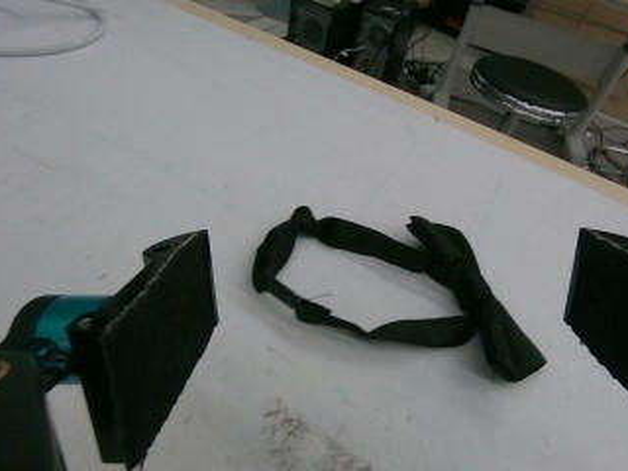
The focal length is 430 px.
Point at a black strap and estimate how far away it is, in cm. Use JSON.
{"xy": [444, 260], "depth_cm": 22.5}
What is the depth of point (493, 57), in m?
1.192
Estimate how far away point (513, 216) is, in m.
0.293
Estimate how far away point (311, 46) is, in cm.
155.7
